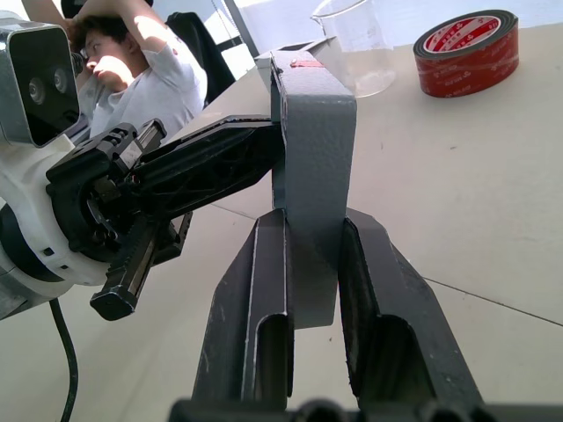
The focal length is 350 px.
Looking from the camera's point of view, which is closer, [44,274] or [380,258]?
[380,258]

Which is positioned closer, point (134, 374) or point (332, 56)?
point (134, 374)

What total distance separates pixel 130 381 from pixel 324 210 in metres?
0.31

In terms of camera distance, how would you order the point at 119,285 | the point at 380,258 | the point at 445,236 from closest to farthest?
the point at 380,258 → the point at 119,285 → the point at 445,236

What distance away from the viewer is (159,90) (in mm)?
1009

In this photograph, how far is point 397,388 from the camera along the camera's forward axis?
6.3cm

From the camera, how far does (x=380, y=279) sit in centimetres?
6.6

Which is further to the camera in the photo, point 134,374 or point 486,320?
point 134,374

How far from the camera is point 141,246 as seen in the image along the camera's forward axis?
13.1 centimetres

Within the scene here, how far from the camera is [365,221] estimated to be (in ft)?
0.28

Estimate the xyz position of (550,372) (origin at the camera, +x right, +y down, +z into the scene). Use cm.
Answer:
(14.3, 8.7, 18.2)

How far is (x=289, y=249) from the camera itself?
0.251ft

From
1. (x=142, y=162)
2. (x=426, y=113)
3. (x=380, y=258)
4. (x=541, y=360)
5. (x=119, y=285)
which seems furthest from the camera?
(x=426, y=113)

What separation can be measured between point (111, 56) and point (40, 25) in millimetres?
1065

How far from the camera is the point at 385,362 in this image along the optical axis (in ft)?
0.21

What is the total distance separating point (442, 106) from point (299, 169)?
372mm

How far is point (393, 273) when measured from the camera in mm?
68

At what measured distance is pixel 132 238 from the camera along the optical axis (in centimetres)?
13.5

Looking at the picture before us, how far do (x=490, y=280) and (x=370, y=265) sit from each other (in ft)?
0.67

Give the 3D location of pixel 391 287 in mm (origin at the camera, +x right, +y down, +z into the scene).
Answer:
(21, 15, 65)

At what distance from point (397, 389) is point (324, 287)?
0.04 meters

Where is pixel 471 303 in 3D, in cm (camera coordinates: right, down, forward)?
(12.4, 6.2, 22.5)

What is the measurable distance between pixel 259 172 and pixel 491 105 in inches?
12.72
